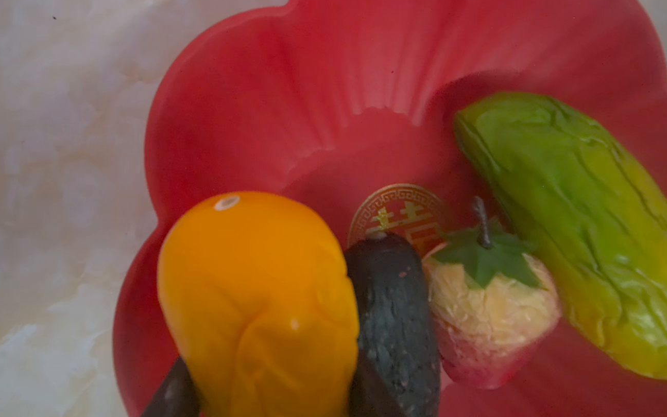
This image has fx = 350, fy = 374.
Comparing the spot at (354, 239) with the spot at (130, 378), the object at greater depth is the spot at (354, 239).
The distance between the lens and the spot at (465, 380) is 173 millimetres.
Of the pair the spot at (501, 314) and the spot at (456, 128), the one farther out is the spot at (456, 128).
